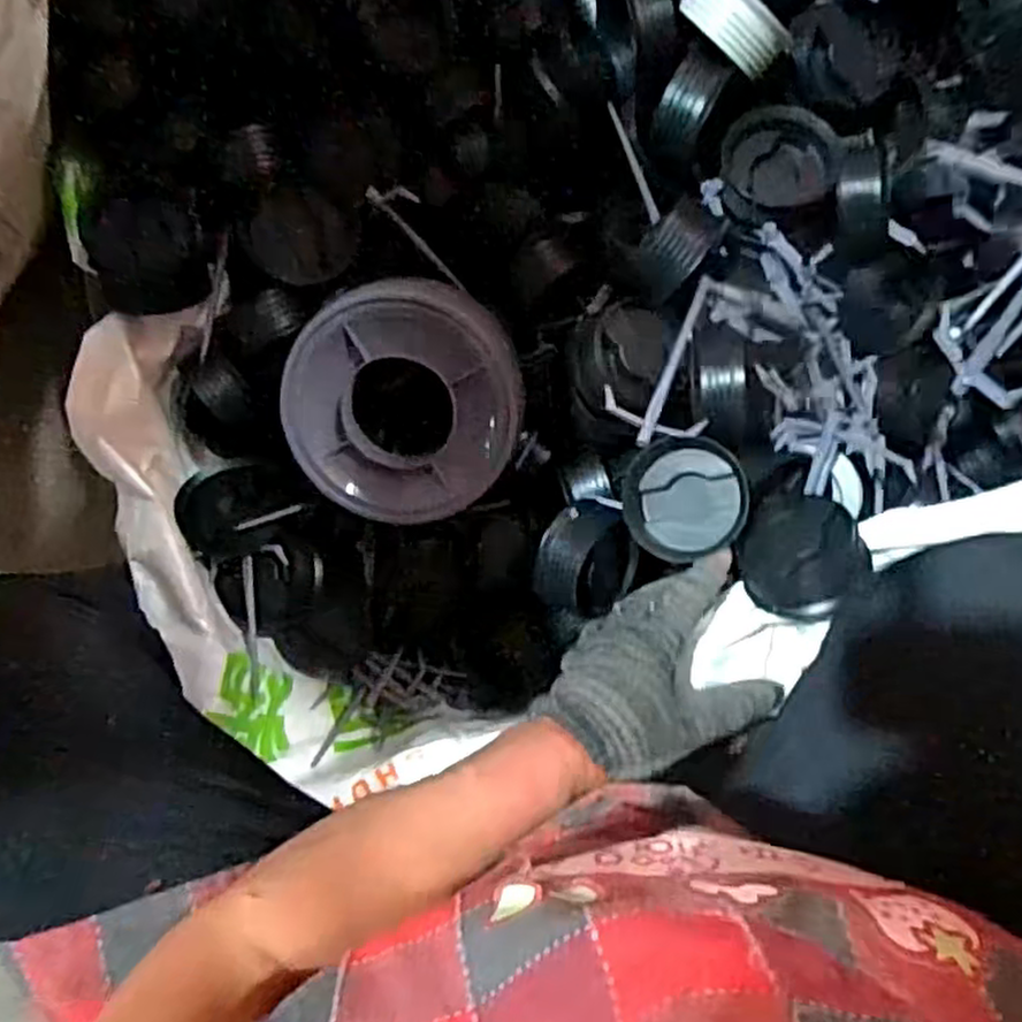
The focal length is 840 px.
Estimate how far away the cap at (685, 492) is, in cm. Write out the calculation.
Opposite edges: (621, 500), (749, 500)
Real size ≈ 7.9 cm
Size in pixels = 749 − 621 = 128 px
Distance from the camera = focal length × real size ÷ size in pixels = 840 × 7.9 ÷ 128 = 51.8 cm
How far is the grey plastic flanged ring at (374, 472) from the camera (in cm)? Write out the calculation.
Opposite edges: (402, 278), (402, 525)
Real size ≈ 16.2 cm
Size in pixels = 525 − 278 = 247 px
Distance from the camera = focal length × real size ÷ size in pixels = 840 × 16.2 ÷ 247 = 55.1 cm
